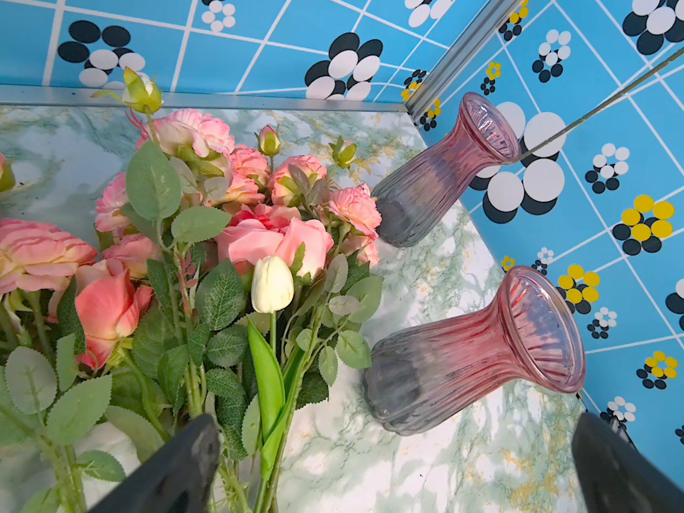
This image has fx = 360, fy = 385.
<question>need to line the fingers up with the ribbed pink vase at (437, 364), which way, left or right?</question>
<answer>Right</answer>
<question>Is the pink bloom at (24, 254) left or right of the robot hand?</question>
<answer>Left</answer>
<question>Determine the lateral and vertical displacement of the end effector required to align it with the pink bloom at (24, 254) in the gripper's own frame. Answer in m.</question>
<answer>Left: 0.241 meters, then down: 0.034 meters</answer>
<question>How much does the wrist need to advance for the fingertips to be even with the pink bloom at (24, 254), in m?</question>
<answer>~0.143 meters</answer>
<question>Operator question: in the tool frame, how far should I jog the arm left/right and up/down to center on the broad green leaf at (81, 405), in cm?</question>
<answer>Left: 20.6 centimeters, then down: 12.1 centimeters</answer>
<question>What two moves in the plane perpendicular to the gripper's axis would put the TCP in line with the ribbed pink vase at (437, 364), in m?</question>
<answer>Right: 0.046 meters, then down: 0.169 meters</answer>
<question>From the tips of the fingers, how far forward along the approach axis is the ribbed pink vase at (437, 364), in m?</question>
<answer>~0.183 meters</answer>
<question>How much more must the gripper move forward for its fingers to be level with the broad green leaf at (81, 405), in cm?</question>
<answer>~10.4 centimeters</answer>
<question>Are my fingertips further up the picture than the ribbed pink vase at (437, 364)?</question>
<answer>No</answer>
